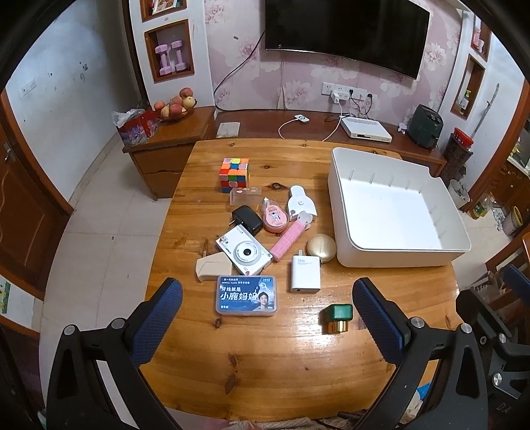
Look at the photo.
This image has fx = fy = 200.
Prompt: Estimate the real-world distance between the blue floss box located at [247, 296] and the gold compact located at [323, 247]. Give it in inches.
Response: 6 inches

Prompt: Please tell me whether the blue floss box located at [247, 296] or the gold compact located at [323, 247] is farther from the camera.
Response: the gold compact

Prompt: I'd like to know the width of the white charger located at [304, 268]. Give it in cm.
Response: 5 centimetres

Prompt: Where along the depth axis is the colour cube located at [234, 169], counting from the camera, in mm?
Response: 395 millimetres

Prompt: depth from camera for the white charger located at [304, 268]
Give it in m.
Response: 0.31 metres

